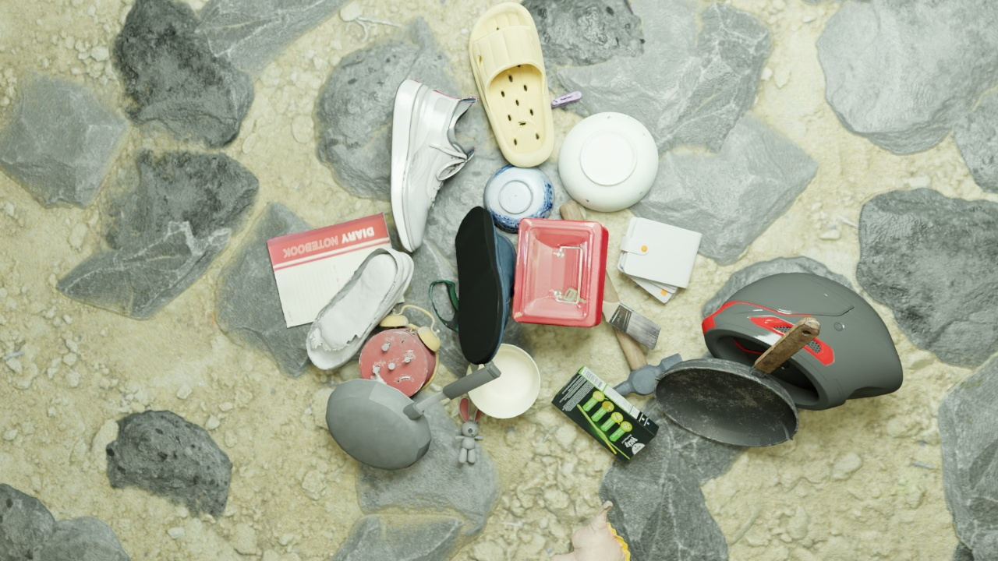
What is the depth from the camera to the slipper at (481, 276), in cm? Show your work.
Opposite edges: (484, 208), (484, 364)
Actual size parallel to the image plane ≈ 23.3 cm
Size in pixels = 364 - 208 = 156 px
Focal length ≈ 720 px
Distance from the camera = focal length * actual size / size in pixels = 720 * 23.3 / 156 = 107.5 cm
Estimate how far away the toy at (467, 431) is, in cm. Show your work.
Opposite edges: (467, 398), (461, 464)
Actual size parallel to the image plane ≈ 10.8 cm
Size in pixels = sqrt((467 - 461)^2 + (464 - 398)^2) = 66 px
Distance from the camera = focal length * actual size / size in pixels = 720 * 10.8 / 66 = 117.8 cm
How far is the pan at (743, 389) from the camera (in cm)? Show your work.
Opposite edges: (654, 393), (819, 332)
Actual size parallel to the image plane ≈ 23.9 cm
Size in pixels = sqrt((819 - 654)^2 + (393 - 332)^2) = 176 px
Distance from the camera = focal length * actual size / size in pixels = 720 * 23.9 / 176 = 97.8 cm
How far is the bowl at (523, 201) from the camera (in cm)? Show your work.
Opposite edges: (483, 200), (554, 199)
Actual size parallel to the image plane ≈ 11.1 cm
Size in pixels = sqrt((554 - 483)^2 + (200 - 199)^2) = 71 px
Distance from the camera = focal length * actual size / size in pixels = 720 * 11.1 / 71 = 112.6 cm
